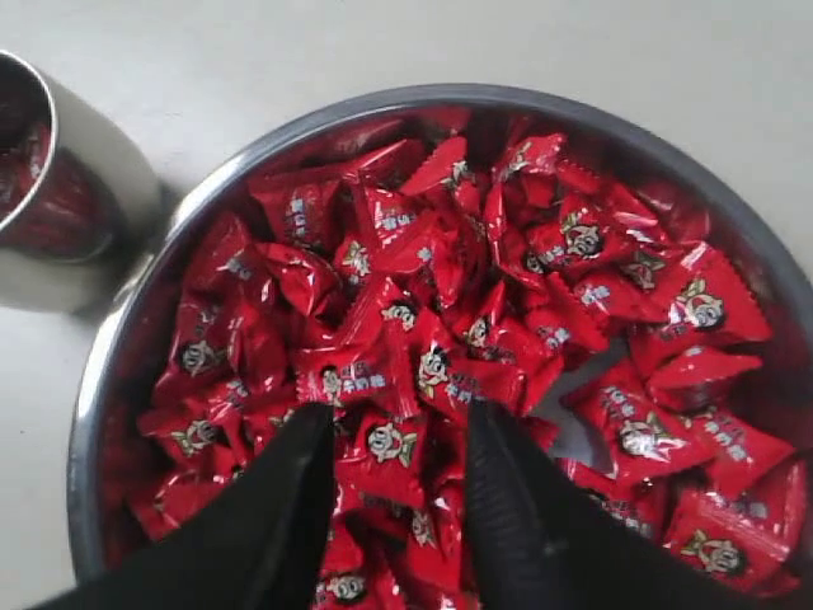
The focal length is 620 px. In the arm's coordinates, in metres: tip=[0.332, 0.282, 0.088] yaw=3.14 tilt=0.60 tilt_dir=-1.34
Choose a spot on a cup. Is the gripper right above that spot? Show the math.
Cup: at (80, 191)
Spot straight below the gripper: (435, 436)
Error right in the image ~ -0.106 m
Error up in the image ~ 0.072 m
Image right, in the arm's axes = (cos(yaw), sin(yaw)) = (cos(3.14), sin(3.14)) = (-1.000, 0.002)
Image up, in the arm's axes = (-sin(yaw), cos(yaw)) = (-0.002, -1.000)
Move = error right * image right + error up * image up = -0.106 * (-1.000, 0.002) + 0.072 * (-0.002, -1.000) = (0.106, -0.072) m
Target = tip + move = (0.332, 0.282) + (0.106, -0.072) = (0.438, 0.210) m
Length of the move = sqrt(0.106**2 + (-0.072)**2) = 0.128 m
Lined up (within 0.02 m)? 0.128 >= 0.02, so no
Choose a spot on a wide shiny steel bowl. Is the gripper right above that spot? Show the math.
Wide shiny steel bowl: at (108, 458)
Spot straight below the gripper: (435, 436)
Error right in the image ~ -0.101 m
Error up in the image ~ -0.008 m
Image right, in the arm's axes = (cos(yaw), sin(yaw)) = (cos(3.14), sin(3.14)) = (-1.000, 0.002)
Image up, in the arm's axes = (-sin(yaw), cos(yaw)) = (-0.002, -1.000)
Move = error right * image right + error up * image up = -0.101 * (-1.000, 0.002) + (-0.008) * (-0.002, -1.000) = (0.101, 0.008) m
Target = tip + move = (0.332, 0.282) + (0.101, 0.008) = (0.433, 0.290) m
Length of the move = sqrt(0.101**2 + 0.008**2) = 0.101 m
Lined up (within 0.02 m)? 0.101 >= 0.02, so no
